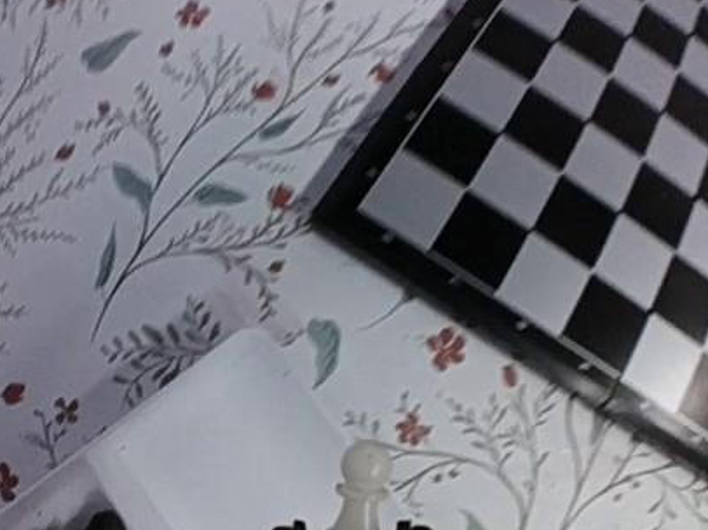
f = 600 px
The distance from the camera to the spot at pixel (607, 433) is 23.4 centimeters.
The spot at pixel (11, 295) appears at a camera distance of 23.1 centimeters.
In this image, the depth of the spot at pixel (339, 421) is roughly 22.9 centimeters.
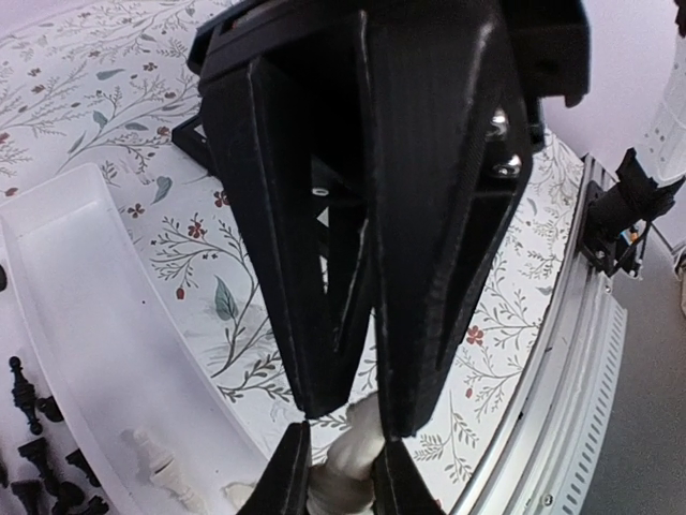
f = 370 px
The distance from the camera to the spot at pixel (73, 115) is 26.1 centimeters.
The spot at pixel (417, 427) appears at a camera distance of 6.7 centimeters.
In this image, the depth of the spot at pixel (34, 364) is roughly 16.2 centimeters.
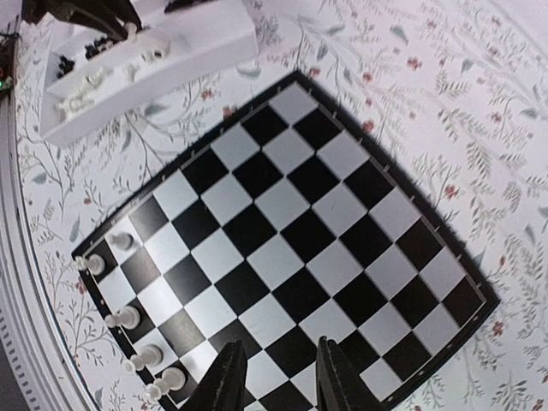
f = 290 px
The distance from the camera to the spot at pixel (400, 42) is 27.0 centimeters.
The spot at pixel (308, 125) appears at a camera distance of 23.8 centimeters.
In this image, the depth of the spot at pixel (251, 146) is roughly 23.8 centimeters.
